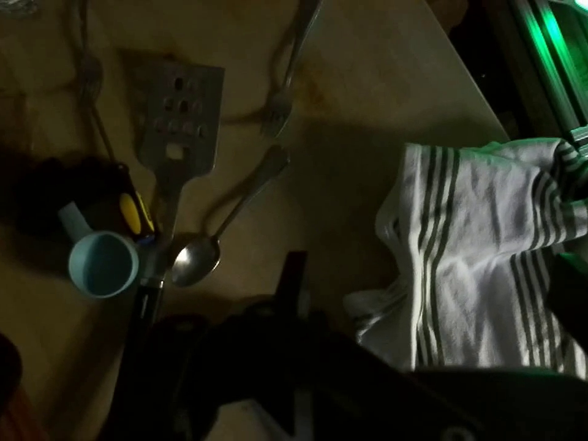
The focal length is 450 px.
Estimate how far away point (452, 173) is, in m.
0.446
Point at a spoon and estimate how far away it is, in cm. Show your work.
Location: (196, 262)
Edges: (176, 284), (288, 155)
Apparent size = √((288 − 176)² + (284 − 155)²) = 171 px
True size ≈ 19.5 cm
Distance = focal length × true size / apparent size = 450 × 19.5 / 171 = 51.3 cm
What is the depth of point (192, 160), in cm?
52.0
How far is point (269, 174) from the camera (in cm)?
51.8
